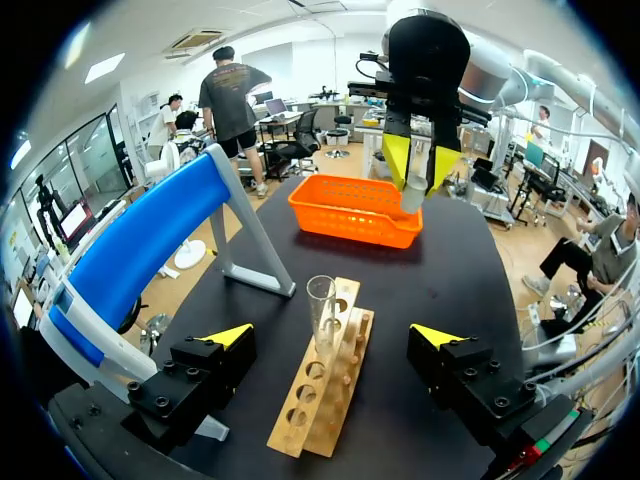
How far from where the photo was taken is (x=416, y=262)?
16.86 inches

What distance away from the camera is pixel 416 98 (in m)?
0.139

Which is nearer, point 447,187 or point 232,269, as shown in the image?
point 232,269

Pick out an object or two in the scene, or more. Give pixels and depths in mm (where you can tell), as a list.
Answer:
- blue pipette stand [139,250]
- tube [322,309]: 158 mm

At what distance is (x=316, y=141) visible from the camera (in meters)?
2.242

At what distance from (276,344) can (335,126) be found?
3.932 m

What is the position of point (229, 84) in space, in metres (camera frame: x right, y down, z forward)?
(-0.759, -1.257, 1.103)

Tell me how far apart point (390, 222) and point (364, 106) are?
12.052 ft

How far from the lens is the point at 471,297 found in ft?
1.160

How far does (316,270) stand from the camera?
0.423m

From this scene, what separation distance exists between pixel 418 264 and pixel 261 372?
14.37 inches

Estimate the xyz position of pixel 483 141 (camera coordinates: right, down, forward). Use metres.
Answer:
(3.144, -2.229, 3.065)

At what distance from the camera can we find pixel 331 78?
3738mm

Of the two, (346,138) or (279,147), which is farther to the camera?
(346,138)

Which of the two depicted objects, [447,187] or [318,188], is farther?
[447,187]

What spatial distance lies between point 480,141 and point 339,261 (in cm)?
463.9

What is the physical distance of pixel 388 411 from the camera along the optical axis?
8.98 inches

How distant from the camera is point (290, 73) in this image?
151.81 inches
